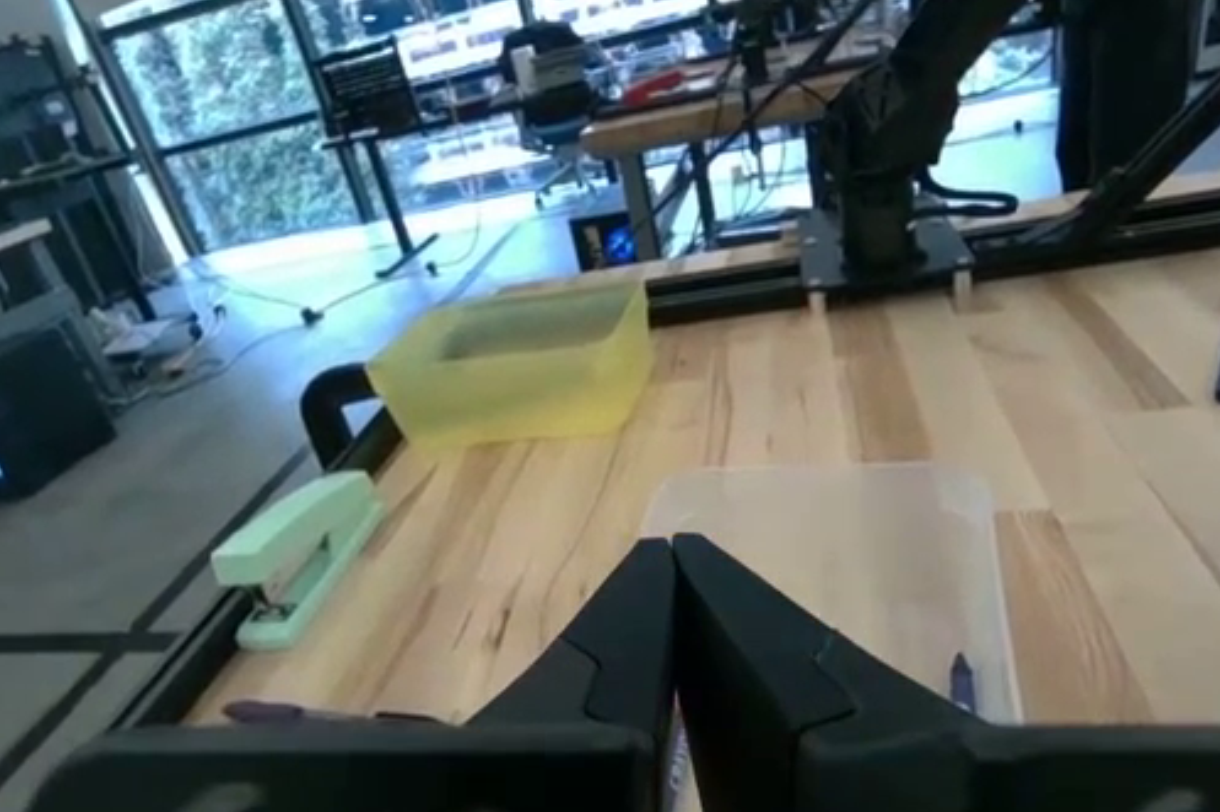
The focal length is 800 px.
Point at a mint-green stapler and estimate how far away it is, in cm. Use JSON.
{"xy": [285, 558], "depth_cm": 41.4}
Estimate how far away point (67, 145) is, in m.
3.958
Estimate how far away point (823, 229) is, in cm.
71.5
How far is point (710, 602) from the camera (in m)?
0.083
